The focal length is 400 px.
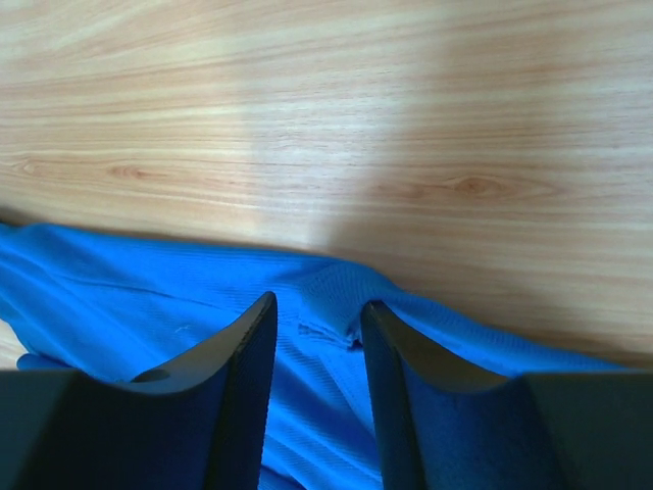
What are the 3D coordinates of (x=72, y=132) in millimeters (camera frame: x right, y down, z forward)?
(-119, -53, 187)

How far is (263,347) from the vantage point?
0.366 feet

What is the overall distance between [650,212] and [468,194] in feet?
0.150

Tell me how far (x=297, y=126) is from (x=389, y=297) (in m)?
0.069

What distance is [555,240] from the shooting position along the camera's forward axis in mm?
116

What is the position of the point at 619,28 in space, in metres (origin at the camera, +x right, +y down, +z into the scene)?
(0.067, -0.049, 0.088)

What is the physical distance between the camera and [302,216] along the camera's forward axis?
0.499 feet

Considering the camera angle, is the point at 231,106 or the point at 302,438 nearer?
the point at 231,106

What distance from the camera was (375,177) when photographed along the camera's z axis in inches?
5.15

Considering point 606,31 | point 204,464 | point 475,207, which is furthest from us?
point 475,207

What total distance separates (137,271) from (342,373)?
0.118m

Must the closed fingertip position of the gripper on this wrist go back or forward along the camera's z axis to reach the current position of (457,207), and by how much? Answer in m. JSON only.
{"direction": "back", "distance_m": 0.025}

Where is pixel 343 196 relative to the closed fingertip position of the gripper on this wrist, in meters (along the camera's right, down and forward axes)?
(0.009, -0.037, -0.009)

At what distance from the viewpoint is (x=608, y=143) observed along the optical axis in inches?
3.90

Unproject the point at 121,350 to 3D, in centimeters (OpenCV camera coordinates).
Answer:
(-13.1, 7.0, 25.7)

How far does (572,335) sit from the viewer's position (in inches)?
5.03

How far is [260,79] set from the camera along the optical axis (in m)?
0.132

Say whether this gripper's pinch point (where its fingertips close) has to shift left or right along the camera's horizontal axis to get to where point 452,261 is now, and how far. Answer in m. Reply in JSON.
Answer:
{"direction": "right", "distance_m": 0.045}

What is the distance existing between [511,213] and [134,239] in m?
0.176

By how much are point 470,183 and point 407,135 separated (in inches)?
0.94

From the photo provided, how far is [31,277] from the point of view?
254 millimetres

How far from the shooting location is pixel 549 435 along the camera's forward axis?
1.25 inches

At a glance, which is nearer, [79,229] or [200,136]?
[200,136]

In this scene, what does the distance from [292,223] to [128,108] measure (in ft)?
0.280

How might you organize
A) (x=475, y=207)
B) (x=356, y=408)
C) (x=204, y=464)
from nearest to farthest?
(x=204, y=464), (x=475, y=207), (x=356, y=408)

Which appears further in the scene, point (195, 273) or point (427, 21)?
point (195, 273)

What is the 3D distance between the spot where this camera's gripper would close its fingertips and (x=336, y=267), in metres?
0.013
